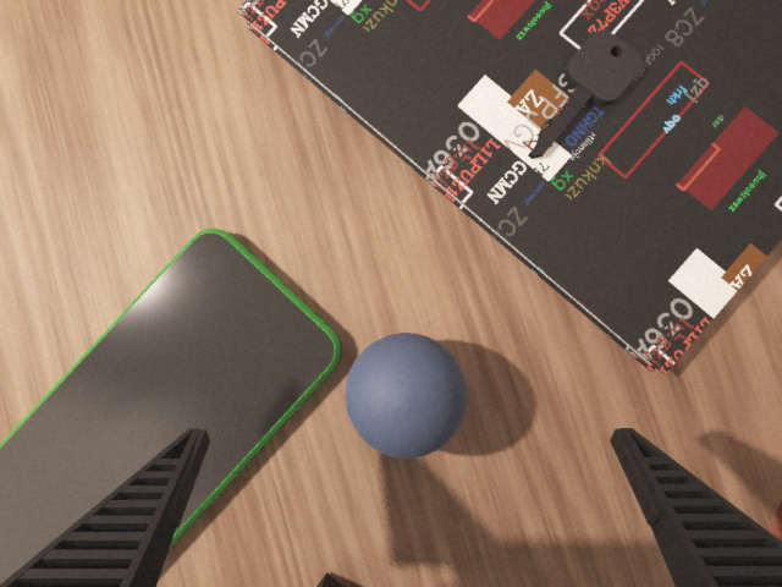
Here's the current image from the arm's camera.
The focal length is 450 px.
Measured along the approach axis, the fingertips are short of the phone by 4 centimetres.
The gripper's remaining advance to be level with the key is 10 centimetres.
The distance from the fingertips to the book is 12 centimetres.
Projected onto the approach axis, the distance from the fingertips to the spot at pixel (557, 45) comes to 11 centimetres.
